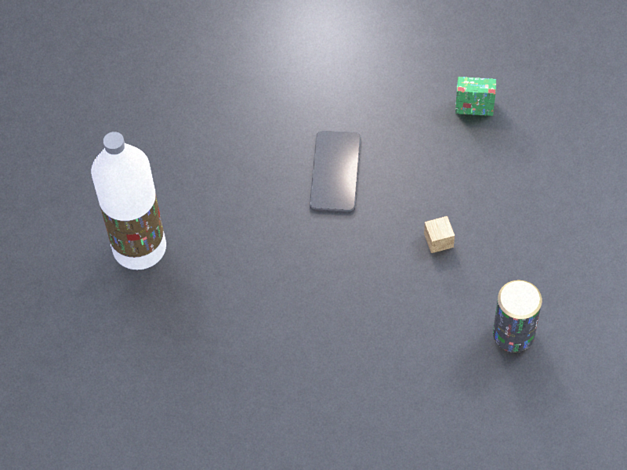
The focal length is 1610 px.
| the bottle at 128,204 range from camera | 2.43 m |
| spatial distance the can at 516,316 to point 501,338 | 0.09 m |
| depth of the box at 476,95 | 2.69 m |
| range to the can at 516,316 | 2.41 m |
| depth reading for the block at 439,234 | 2.58 m |
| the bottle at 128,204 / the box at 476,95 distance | 0.64 m |
